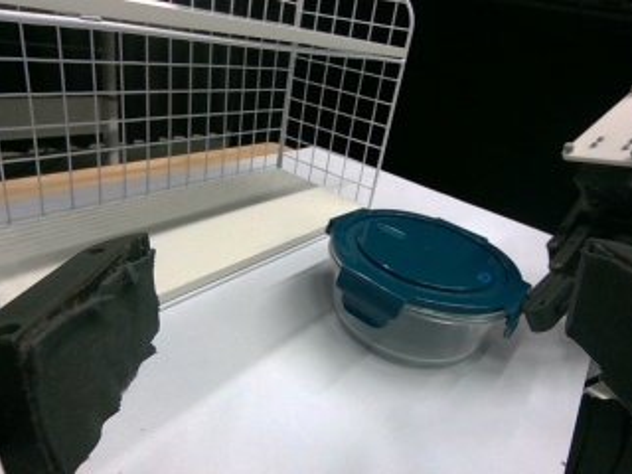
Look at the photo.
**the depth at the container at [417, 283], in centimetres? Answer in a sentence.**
From the lens, the container at [417, 283] is about 29.4 centimetres away.

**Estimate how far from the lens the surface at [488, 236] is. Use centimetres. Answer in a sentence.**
The distance between the lens and the surface at [488, 236] is 55.0 centimetres.

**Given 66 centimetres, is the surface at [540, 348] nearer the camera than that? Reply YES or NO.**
YES

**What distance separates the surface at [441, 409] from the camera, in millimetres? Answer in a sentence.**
Relative to the camera, the surface at [441, 409] sits at a depth of 278 millimetres.

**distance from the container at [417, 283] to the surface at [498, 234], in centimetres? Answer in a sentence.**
A straight line from the container at [417, 283] to the surface at [498, 234] would be 32.3 centimetres long.

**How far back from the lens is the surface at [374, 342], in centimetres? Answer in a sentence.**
From the lens, the surface at [374, 342] is about 31.5 centimetres away.

